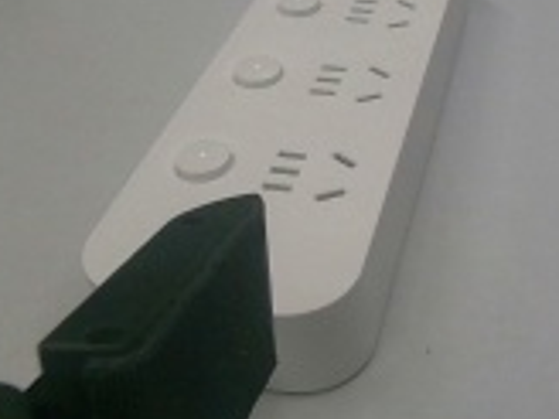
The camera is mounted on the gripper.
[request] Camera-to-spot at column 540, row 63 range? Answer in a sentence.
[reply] The scene depth at the spot at column 540, row 63 is 28 cm.
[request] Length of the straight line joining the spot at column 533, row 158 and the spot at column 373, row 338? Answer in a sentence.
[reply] The estimated distance from the spot at column 373, row 338 to the spot at column 533, row 158 is 9 cm.
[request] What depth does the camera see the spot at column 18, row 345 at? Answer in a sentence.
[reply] Along the camera's viewing axis, the spot at column 18, row 345 is 21 cm out.
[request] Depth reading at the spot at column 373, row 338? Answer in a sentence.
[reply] In camera coordinates, the spot at column 373, row 338 has a depth of 19 cm.
